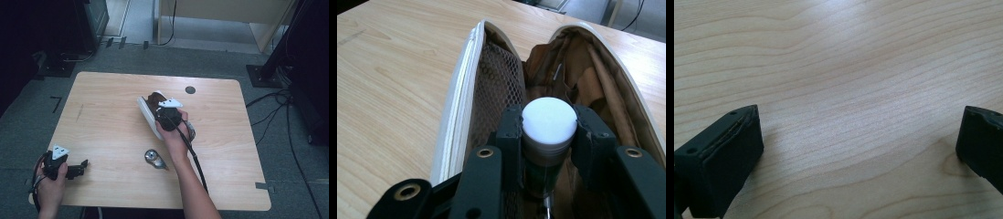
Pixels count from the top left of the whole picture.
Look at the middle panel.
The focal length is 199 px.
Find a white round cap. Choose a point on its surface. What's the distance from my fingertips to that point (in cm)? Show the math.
Where the fingertips would meet: at (546, 120), depth ≈ 11.2 cm
White round cap: at (549, 120), depth ≈ 9.2 cm
Ahead = object depth − fingertip depth = 9.2 − 11.2 = -2.0 cm
Right of the fingertips ≈ 0.0 cm
Down from the fingertips ≈ -0.2 cm
Total distance = √(ahead² + right² + down²) = √((-2.0)² + 0.0² + (-0.2)²) = 2.0 cm
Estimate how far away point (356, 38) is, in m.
0.293
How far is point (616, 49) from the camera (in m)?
0.296
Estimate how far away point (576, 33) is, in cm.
16.3
